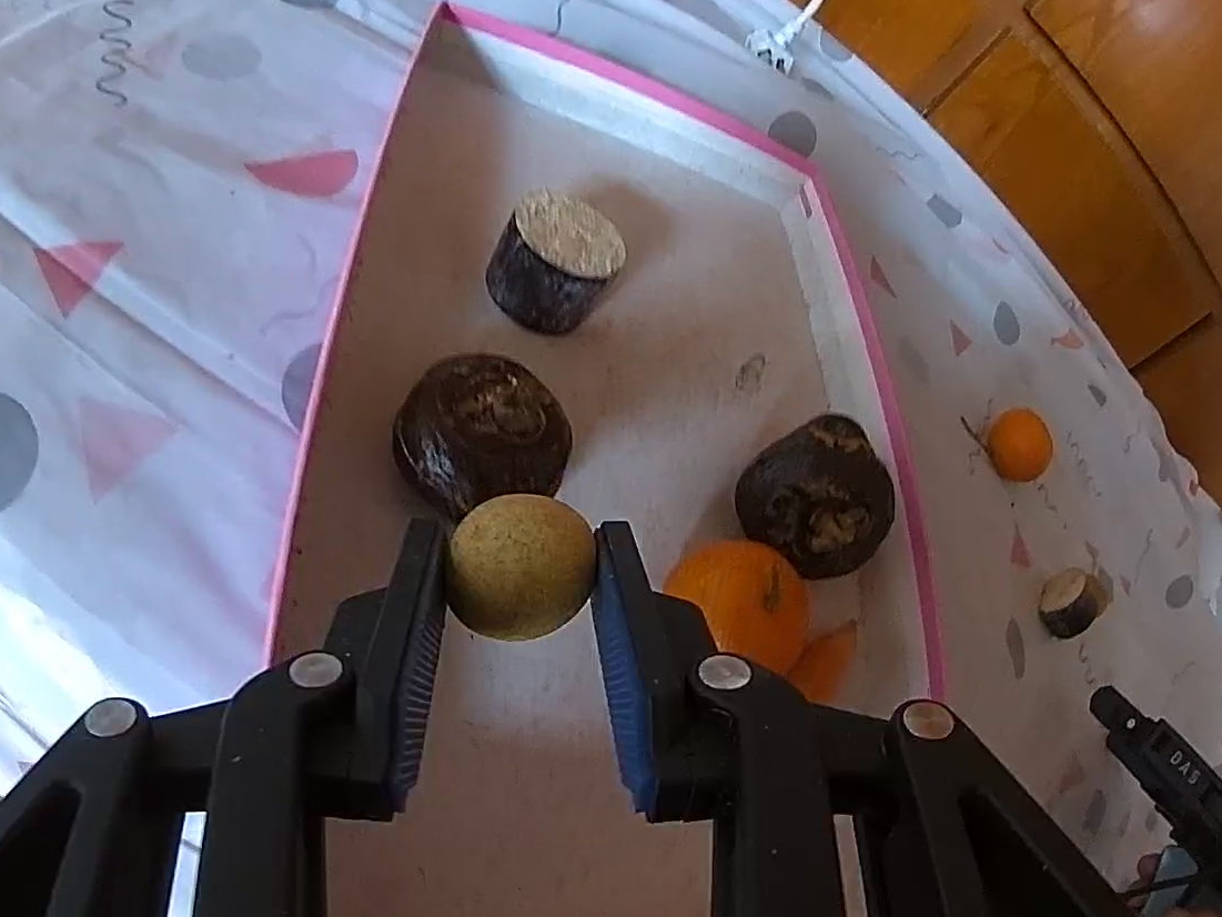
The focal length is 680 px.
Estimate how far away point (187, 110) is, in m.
0.195
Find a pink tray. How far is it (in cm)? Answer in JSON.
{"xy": [517, 892], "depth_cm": 11.7}
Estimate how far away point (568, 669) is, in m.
0.151
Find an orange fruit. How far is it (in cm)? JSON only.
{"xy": [751, 602], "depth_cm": 14.1}
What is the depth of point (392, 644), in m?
0.080
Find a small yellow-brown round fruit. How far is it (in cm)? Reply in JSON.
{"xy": [523, 551], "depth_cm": 10.2}
